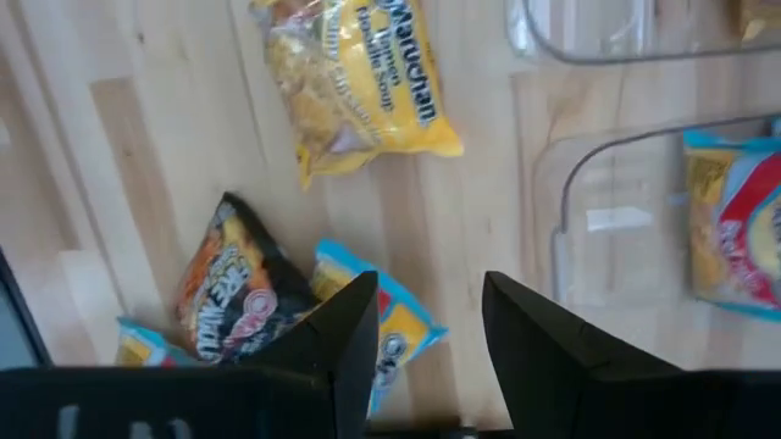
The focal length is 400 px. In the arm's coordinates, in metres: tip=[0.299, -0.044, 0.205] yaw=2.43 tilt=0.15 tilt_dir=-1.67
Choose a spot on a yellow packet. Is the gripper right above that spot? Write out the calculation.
Yellow packet: pixel (348, 53)
Spot straight below the gripper: (431, 183)
Offset right in the image ~ -0.058 m
Offset up in the image ~ 0.092 m
Image right, in the arm's axes = (cos(yaw), sin(yaw)) = (cos(2.43), sin(2.43)) = (-0.757, 0.653)
Image up, in the arm's axes = (-sin(yaw), cos(yaw)) = (-0.653, -0.757)
Move = offset right * image right + offset up * image up = -0.058 * (-0.757, 0.653) + 0.092 * (-0.653, -0.757) = (-0.016, -0.108) m
Goal = tip + move = (0.299, -0.044) + (-0.016, -0.108) = (0.283, -0.152) m
Distance to move = sqrt((-0.016)**2 + (-0.108)**2) = 0.109 m
Lined up (within 0.02 m)? 0.109 >= 0.02, so no
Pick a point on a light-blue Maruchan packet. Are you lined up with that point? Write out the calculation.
Light-blue Maruchan packet: pixel (410, 331)
Spot straight below the gripper: (431, 183)
Offset right in the image ~ -0.014 m
Offset up in the image ~ -0.108 m
Image right, in the arm's axes = (cos(yaw), sin(yaw)) = (cos(2.43), sin(2.43)) = (-0.757, 0.653)
Image up, in the arm's axes = (-sin(yaw), cos(yaw)) = (-0.653, -0.757)
Move = offset right * image right + offset up * image up = -0.014 * (-0.757, 0.653) + (-0.108) * (-0.653, -0.757) = (0.081, 0.073) m
Goal = tip + move = (0.299, -0.044) + (0.081, 0.073) = (0.380, 0.029) m
Distance to move = sqrt(0.081**2 + 0.073**2) = 0.109 m
Lined up (within 0.02 m)? 0.109 >= 0.02, so no
